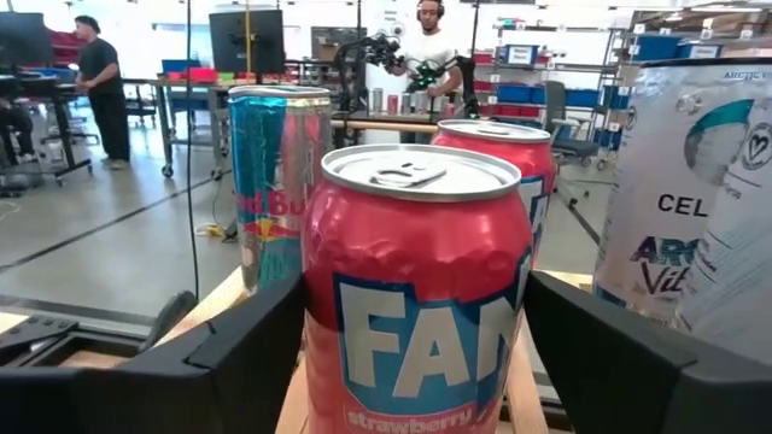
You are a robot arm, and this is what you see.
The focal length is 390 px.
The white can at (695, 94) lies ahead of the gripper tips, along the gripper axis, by 5.9 centimeters.
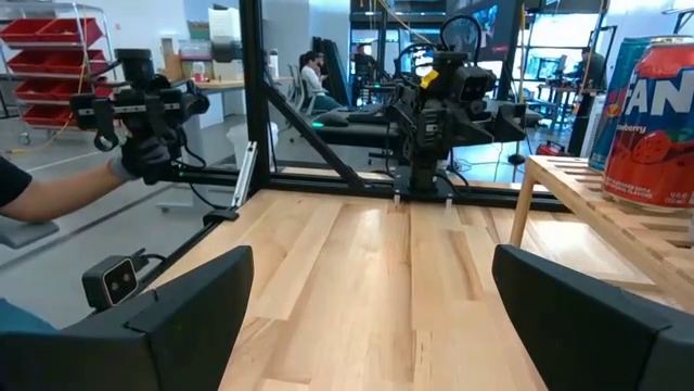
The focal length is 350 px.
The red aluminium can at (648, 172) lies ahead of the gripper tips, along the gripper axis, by 16.1 centimeters.
